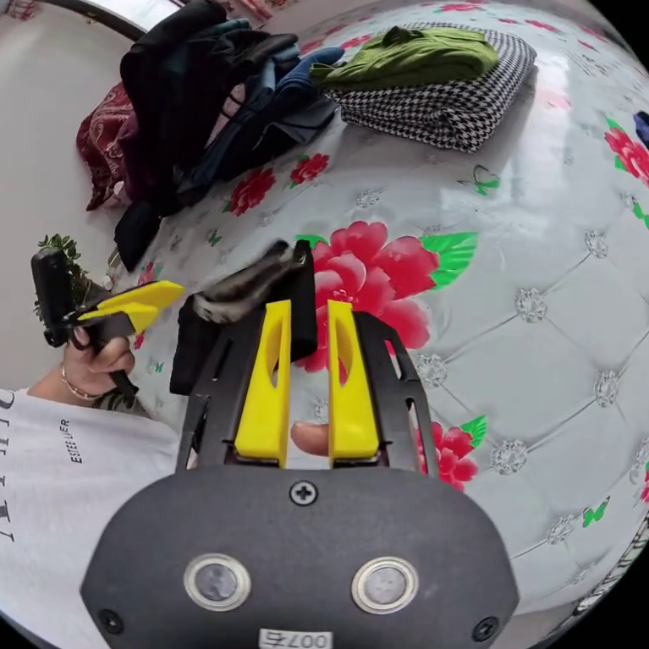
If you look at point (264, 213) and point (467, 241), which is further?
point (264, 213)

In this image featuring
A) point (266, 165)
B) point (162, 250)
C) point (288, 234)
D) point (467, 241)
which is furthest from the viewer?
point (162, 250)

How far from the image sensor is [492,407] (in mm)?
230

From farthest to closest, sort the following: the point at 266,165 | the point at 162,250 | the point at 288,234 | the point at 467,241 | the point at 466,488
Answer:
the point at 162,250
the point at 266,165
the point at 288,234
the point at 467,241
the point at 466,488

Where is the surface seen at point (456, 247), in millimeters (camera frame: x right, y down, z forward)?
(185, -102, 292)

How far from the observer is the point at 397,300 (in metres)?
0.318

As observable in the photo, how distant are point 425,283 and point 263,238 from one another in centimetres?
36.4

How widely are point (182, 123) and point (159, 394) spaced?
0.765 meters

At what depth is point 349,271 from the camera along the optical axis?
1.206ft

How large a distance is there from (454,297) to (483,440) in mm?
175

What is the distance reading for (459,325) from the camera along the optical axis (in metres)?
0.270

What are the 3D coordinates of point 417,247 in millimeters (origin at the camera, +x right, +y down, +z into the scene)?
(137, -109, 321)

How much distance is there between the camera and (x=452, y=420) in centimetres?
24.9

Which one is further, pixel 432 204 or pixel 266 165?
pixel 266 165

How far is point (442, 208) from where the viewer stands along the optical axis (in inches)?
12.36

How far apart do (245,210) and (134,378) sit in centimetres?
72.6

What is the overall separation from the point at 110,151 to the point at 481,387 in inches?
78.81

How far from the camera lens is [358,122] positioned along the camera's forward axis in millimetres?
415

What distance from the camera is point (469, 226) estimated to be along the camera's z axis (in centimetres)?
28.8

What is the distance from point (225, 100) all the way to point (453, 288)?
617mm

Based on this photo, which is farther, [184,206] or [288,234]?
[184,206]

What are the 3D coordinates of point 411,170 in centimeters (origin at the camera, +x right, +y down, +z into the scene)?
(16.3, -26.7, 35.5)

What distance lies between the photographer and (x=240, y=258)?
1.715ft
